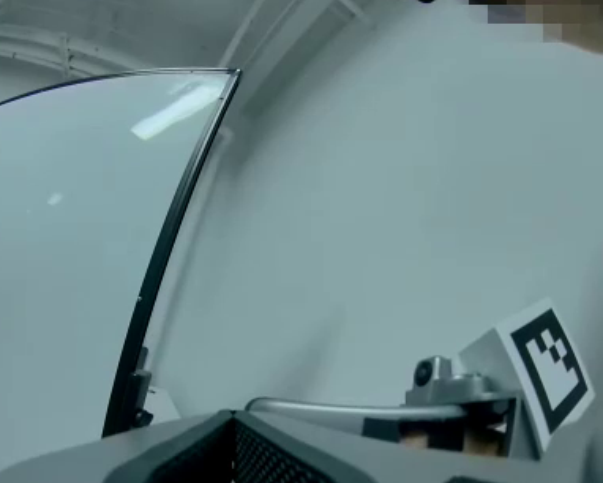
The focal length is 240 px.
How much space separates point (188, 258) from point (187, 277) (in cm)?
14.2

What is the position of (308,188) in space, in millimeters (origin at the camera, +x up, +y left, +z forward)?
(245, -36, 1146)

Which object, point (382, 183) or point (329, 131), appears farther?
point (329, 131)

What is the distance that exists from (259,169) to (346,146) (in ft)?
2.568

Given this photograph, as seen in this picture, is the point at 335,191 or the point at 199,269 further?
the point at 199,269

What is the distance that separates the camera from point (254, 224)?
1396 millimetres

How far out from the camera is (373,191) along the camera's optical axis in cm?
85.8

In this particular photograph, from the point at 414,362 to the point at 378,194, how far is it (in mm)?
531

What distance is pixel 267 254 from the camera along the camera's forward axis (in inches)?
45.77

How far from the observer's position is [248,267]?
1.240 meters

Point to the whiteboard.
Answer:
(38, 267)

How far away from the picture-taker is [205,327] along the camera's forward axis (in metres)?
1.293

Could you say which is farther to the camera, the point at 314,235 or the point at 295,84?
the point at 295,84

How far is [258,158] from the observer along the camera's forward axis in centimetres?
180.4

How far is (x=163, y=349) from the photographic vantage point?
1.299 m

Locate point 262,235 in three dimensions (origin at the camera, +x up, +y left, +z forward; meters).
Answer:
(0.033, 0.203, 1.278)

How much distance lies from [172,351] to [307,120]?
5.677ft

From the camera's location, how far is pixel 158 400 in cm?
99.0
